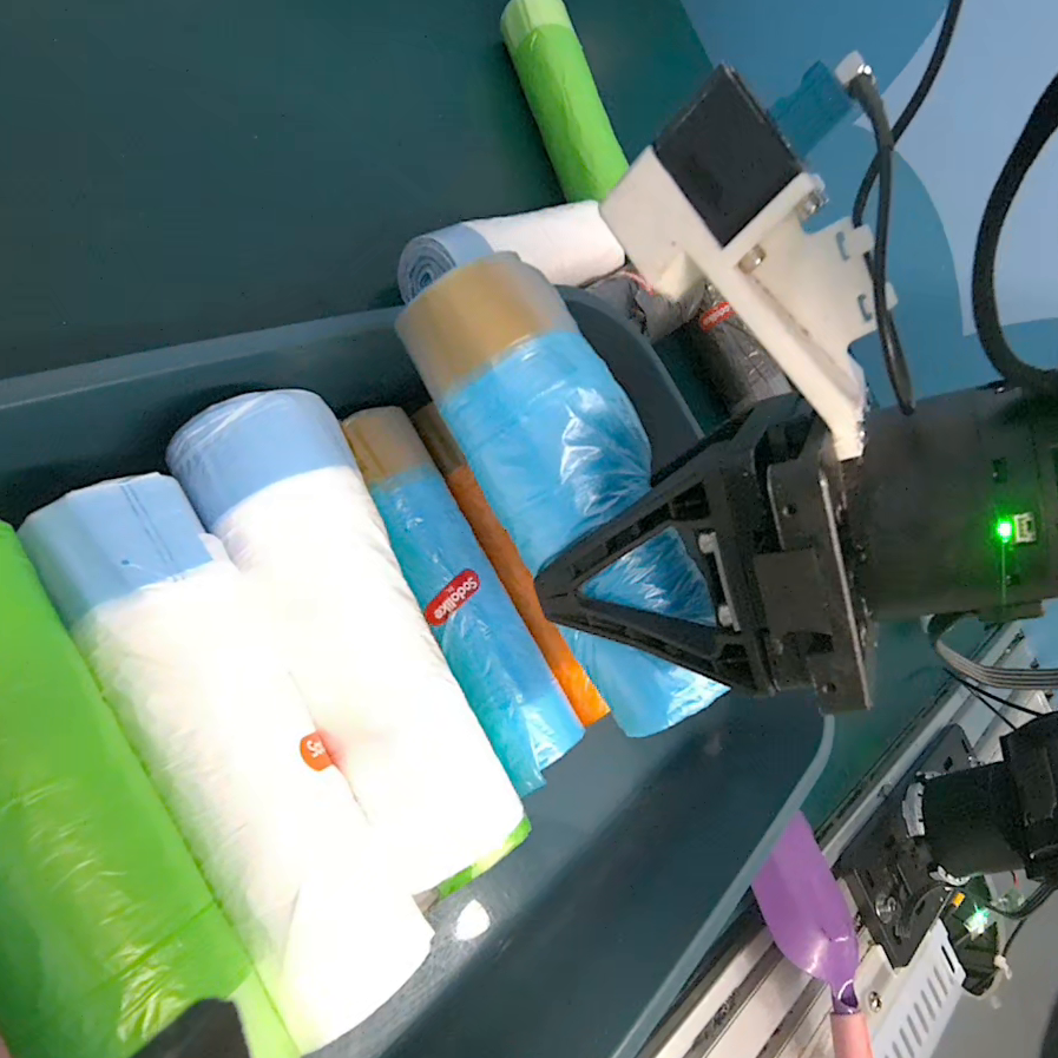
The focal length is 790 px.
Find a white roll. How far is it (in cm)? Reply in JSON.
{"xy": [264, 462], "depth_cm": 22.6}
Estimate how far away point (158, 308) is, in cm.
30.7
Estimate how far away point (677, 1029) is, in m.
0.359
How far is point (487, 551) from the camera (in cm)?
32.2
